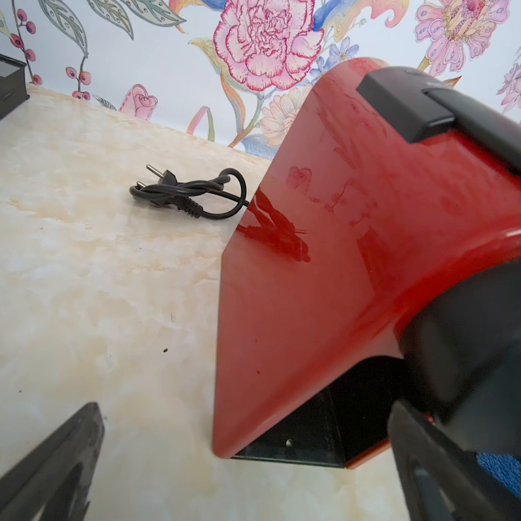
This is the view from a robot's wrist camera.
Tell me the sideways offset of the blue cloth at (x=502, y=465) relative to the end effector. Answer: right: 0.209 metres
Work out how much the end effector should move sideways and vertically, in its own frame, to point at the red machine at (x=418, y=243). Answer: right: 0.054 metres, then up: 0.049 metres
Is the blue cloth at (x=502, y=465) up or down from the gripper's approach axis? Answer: down
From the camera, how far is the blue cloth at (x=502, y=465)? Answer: approx. 0.240 metres
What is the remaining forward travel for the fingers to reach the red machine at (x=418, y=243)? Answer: approx. 0.022 metres
